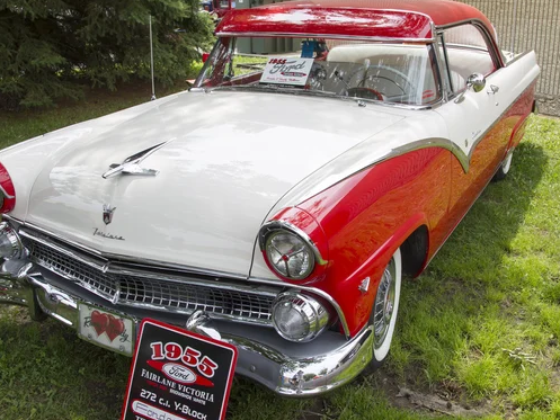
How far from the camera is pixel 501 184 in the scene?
526 cm

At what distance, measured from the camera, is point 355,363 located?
228 centimetres

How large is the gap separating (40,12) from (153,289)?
639 centimetres

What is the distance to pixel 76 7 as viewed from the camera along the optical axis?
28.2 ft

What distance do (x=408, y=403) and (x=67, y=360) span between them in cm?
162

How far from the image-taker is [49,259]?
2.82 meters

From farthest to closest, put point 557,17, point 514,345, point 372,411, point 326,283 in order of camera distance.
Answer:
point 557,17, point 514,345, point 372,411, point 326,283

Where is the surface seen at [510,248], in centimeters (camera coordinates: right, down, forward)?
(153, 25, 409)

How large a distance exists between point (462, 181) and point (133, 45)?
6390 mm

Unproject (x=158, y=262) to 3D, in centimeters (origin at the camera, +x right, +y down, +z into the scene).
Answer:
(-46, 20, 235)

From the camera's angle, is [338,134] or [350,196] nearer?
[350,196]

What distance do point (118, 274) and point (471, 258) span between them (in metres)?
2.38

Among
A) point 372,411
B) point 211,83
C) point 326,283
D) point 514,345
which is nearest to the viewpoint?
point 326,283

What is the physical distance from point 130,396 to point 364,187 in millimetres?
1173

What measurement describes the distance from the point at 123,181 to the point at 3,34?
6.14 meters

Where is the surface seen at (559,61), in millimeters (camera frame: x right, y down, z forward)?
(3766, -2004, 8256)

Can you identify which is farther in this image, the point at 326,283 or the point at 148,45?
the point at 148,45

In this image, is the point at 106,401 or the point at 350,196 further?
the point at 106,401

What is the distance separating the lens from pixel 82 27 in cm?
837

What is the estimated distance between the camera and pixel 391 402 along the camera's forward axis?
2.70 metres

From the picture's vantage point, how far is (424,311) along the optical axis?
3329mm

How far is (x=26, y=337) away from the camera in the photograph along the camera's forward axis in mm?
3180

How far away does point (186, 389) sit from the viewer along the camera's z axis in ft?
7.08
